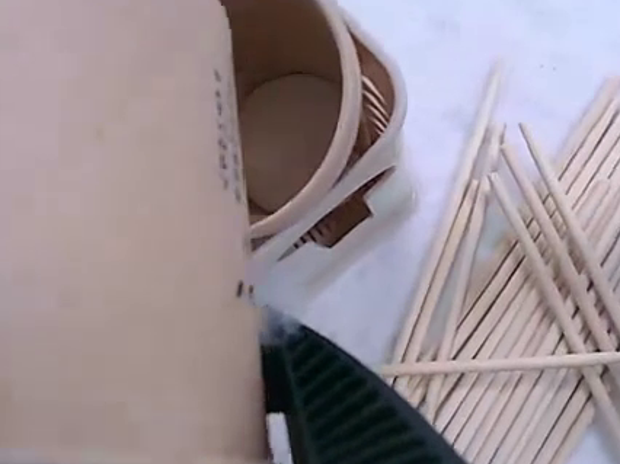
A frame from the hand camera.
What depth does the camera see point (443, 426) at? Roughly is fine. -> 297 millimeters
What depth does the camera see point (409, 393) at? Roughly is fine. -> 300 millimeters
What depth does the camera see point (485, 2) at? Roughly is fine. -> 300 millimeters
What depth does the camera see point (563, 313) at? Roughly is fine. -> 283 millimeters
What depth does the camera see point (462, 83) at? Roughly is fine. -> 301 millimeters
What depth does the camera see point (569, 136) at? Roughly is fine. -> 294 millimeters
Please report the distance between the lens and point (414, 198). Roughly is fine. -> 304 millimeters
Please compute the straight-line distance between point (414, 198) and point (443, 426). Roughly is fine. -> 100 millimeters
